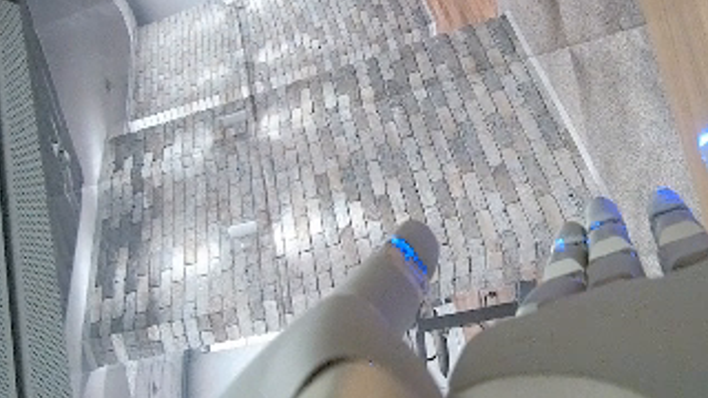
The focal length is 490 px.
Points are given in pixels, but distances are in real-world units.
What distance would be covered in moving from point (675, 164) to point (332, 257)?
1.315ft

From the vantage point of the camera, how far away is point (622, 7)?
45.1 centimetres

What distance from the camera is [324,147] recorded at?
626 mm

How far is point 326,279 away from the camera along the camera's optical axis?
0.628m

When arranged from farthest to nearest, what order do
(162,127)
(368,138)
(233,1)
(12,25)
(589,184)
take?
1. (12,25)
2. (162,127)
3. (233,1)
4. (368,138)
5. (589,184)

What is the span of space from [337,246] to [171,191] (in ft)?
0.810

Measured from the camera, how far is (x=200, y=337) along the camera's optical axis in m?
0.709

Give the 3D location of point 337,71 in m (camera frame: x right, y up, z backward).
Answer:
(-0.016, 0.144, -0.617)

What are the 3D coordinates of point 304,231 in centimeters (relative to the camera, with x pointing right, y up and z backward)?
(-5.3, -3.5, -64.1)

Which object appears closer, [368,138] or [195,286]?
[368,138]

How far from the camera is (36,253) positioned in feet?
5.175

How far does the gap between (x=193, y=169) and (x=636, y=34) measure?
567 mm

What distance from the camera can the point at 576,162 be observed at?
0.485 metres

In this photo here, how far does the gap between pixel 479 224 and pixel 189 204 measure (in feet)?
1.266

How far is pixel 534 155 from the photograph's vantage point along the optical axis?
50.8cm

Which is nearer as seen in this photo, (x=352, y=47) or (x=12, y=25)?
(x=352, y=47)

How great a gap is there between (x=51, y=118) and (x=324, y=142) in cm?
42.7

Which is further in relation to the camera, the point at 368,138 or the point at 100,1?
the point at 100,1

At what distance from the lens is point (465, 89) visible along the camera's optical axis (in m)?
0.541

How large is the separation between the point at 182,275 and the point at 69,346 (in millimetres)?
199

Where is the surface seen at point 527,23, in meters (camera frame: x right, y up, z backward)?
(0.190, 0.178, -0.502)

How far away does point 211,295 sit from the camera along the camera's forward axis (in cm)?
70.1

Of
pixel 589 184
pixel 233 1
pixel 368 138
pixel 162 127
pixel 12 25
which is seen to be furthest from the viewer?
pixel 12 25
